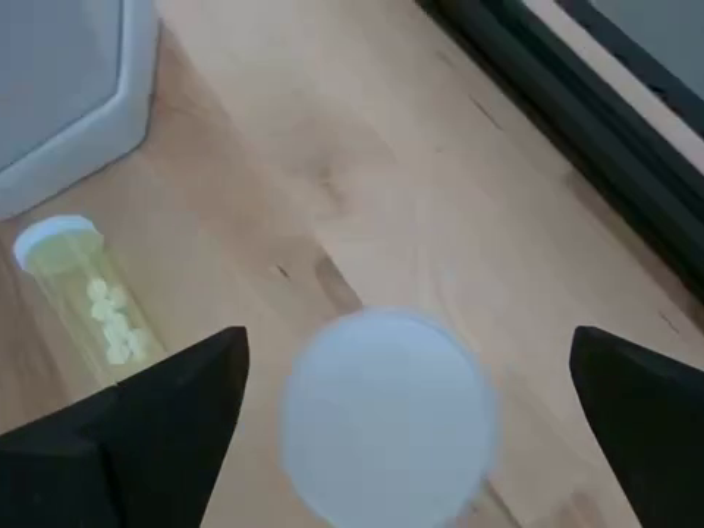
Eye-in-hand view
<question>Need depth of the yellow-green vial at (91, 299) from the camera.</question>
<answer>18.2 cm</answer>
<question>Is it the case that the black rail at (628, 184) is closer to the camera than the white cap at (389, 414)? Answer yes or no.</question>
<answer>no</answer>
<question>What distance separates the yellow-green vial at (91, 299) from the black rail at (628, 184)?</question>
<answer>19.7 cm</answer>
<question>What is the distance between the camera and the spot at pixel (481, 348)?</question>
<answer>16.1 cm</answer>
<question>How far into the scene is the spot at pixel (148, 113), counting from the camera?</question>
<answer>19.9 cm</answer>
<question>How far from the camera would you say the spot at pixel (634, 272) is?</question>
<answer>16.1 cm</answer>
